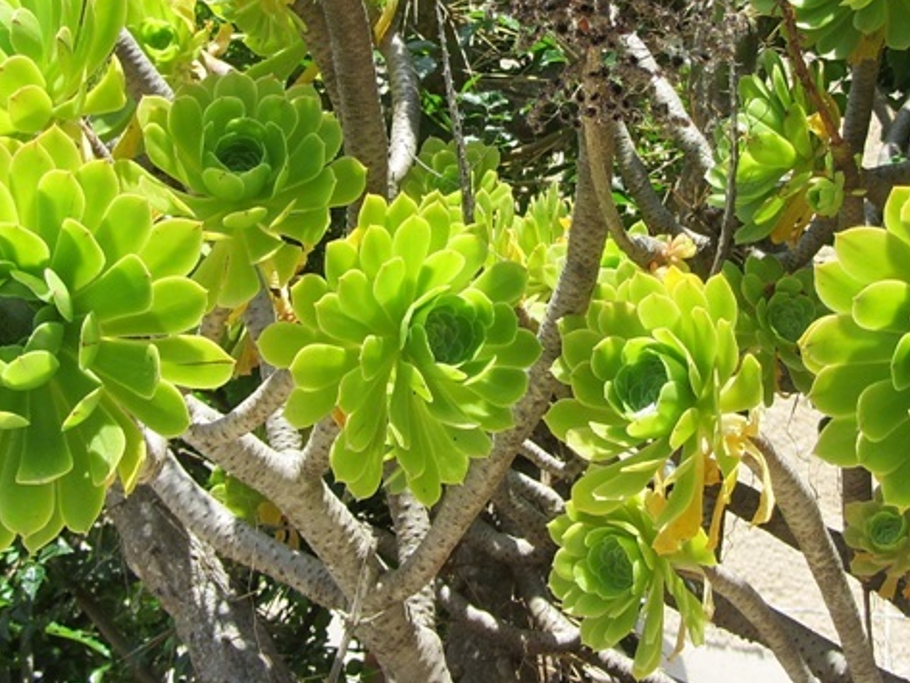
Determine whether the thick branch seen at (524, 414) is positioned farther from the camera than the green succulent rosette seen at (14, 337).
Yes

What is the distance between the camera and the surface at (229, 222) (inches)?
49 inches.

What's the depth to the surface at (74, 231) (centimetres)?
About 112 centimetres from the camera.

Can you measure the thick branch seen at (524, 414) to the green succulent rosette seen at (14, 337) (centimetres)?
Straight line: 34 centimetres.

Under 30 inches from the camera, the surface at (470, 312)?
No

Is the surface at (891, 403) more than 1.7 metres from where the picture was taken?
No

